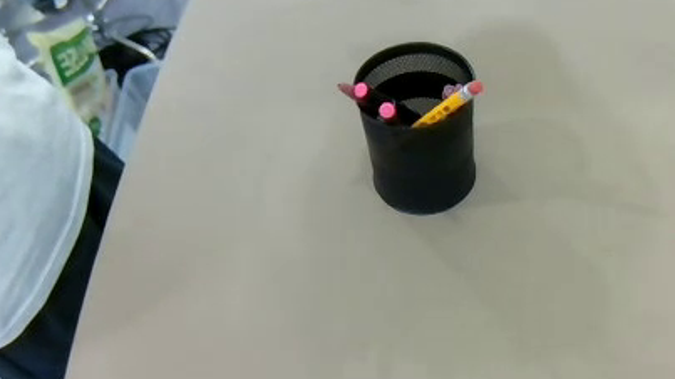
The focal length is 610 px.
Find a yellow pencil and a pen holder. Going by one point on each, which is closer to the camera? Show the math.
Yellow pencil: at (458, 101), depth ≈ 36.2 cm
Pen holder: at (424, 165), depth ≈ 41.6 cm
Depths: 36.2 < 41.6
Closer: yellow pencil
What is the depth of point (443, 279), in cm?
43.7
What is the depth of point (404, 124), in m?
0.402
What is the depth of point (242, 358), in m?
0.429
